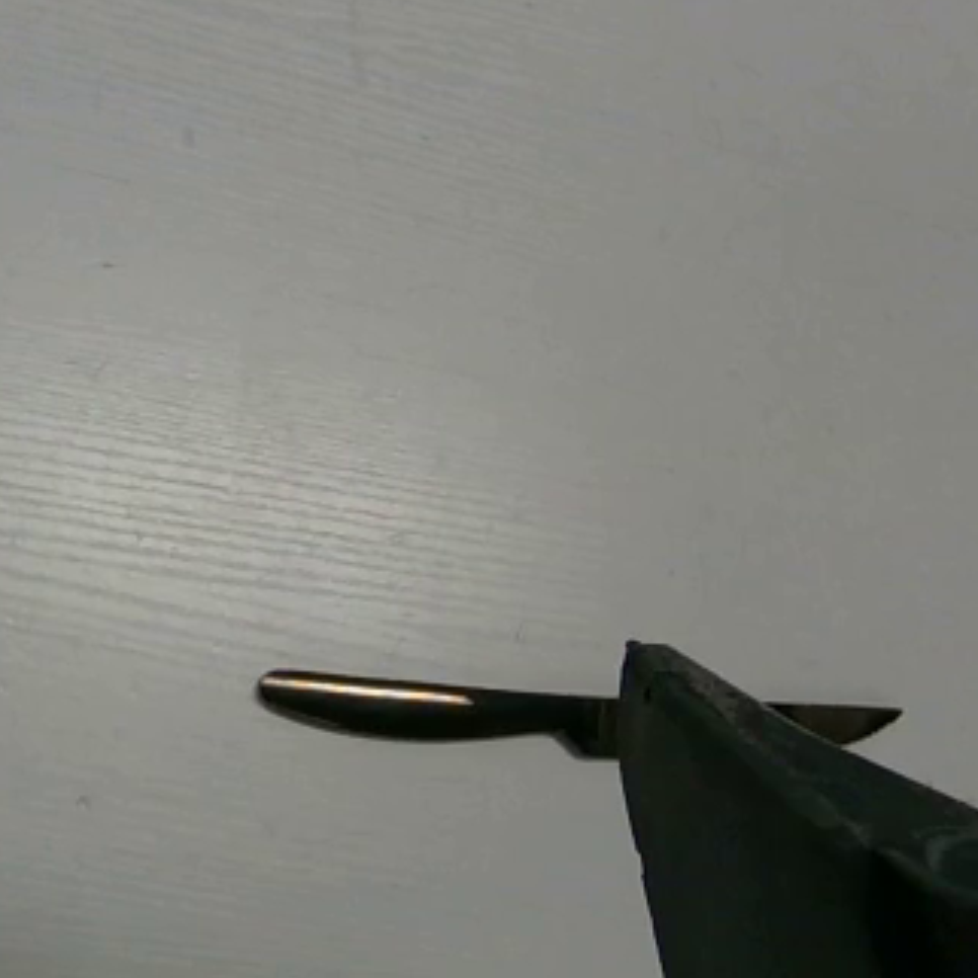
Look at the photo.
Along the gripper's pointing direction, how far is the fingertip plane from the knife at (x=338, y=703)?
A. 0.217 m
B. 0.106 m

B. 0.106 m

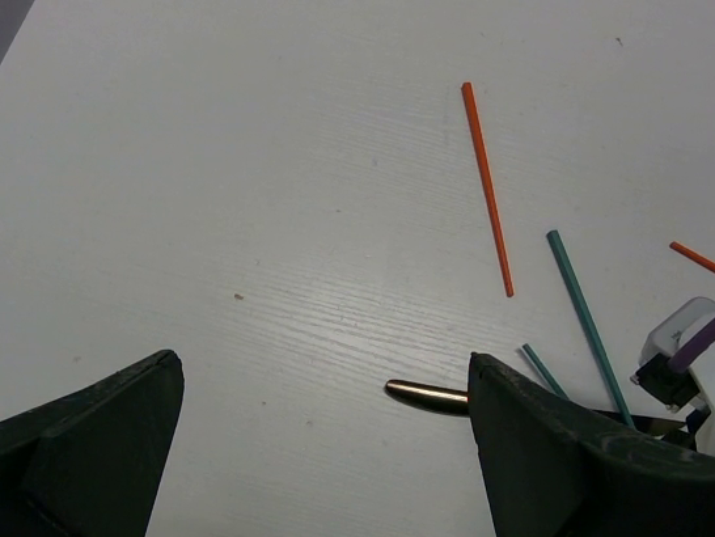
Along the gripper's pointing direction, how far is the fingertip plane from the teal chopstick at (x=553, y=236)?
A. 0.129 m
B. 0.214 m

B. 0.214 m

